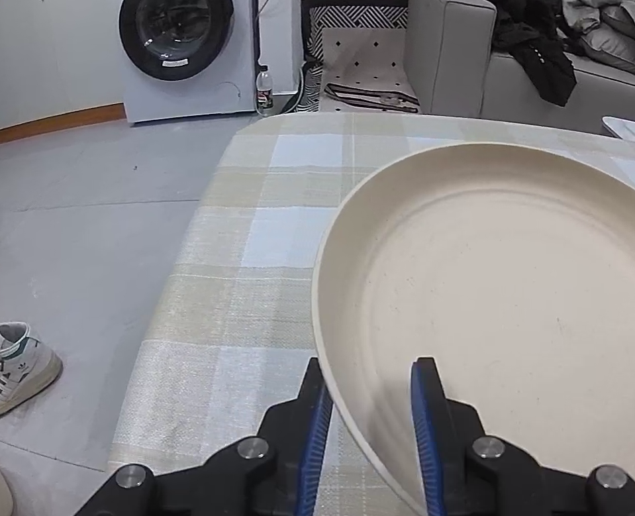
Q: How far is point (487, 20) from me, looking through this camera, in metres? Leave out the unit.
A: 1.236
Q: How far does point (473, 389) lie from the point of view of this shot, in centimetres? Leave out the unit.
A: 12.7
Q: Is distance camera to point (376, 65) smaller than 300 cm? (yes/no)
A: yes
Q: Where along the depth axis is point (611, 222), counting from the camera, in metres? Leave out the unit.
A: 0.158
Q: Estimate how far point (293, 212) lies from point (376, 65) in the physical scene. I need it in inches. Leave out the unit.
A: 90.3
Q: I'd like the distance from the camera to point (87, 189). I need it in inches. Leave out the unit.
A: 61.8
